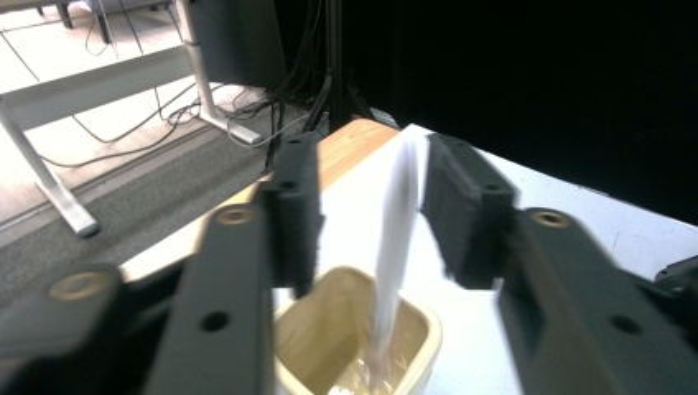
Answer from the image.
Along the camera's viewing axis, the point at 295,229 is 9 cm out.
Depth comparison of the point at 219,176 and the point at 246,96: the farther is the point at 246,96.
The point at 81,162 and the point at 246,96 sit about 88 cm from each other.
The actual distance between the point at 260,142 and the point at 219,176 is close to 28 cm.
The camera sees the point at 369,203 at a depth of 43 cm.
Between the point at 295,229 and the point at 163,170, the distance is 163 cm.
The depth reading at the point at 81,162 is 154 cm.
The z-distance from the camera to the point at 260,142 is 168 cm.
